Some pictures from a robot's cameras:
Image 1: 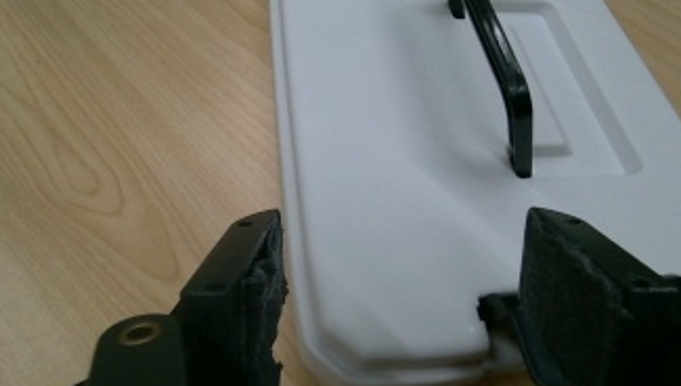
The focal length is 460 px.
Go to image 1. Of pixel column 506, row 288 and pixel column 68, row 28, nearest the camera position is pixel column 506, row 288.
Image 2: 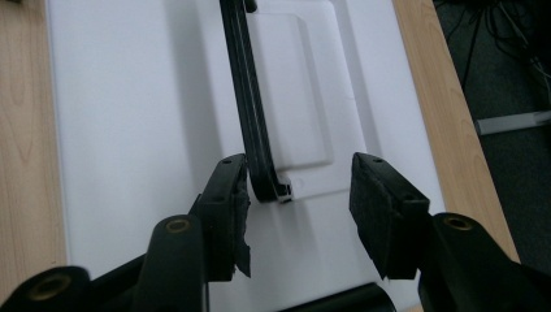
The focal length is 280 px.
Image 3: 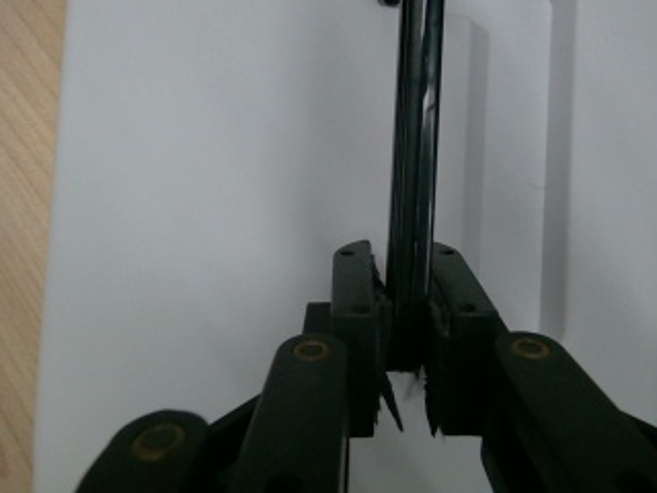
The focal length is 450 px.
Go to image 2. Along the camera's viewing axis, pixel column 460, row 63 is 128.2 cm out.
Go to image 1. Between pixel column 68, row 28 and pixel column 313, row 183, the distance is 16.2 cm.
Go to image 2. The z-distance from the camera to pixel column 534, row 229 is 123.2 cm.
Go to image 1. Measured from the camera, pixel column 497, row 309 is 13.7 cm away.
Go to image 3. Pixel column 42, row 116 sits 14.6 cm from the camera.
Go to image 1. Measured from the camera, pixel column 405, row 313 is 13.9 cm away.
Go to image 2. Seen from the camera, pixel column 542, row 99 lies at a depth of 138.7 cm.
